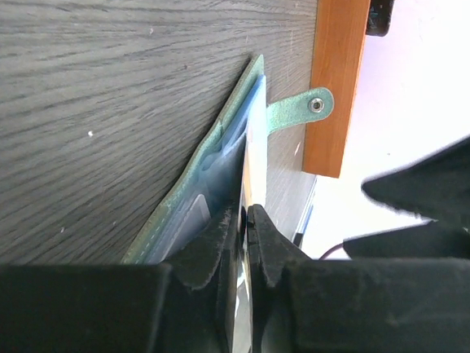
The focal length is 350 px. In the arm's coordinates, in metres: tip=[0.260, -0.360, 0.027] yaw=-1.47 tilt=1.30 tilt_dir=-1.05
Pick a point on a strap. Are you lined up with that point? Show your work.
Strap: pixel (294, 112)
Spot straight below the gripper: (209, 202)
Gap right in the image: about 0.082 m
Gap up in the image: about 0.017 m
Image right, in the arm's axes = (cos(yaw), sin(yaw)) = (cos(-1.47), sin(-1.47)) = (0.101, -0.995)
Image up, in the arm's axes = (-sin(yaw), cos(yaw)) = (0.995, 0.101)
Move = gap right * image right + gap up * image up = 0.082 * (0.101, -0.995) + 0.017 * (0.995, 0.101) = (0.025, -0.080) m
New position = tip + move = (0.260, -0.360) + (0.025, -0.080) = (0.285, -0.440) m
Distance to move = sqrt(0.025^2 + (-0.080)^2) = 0.084 m
Lined up (within 0.02 m)? 0.084 >= 0.02, so no
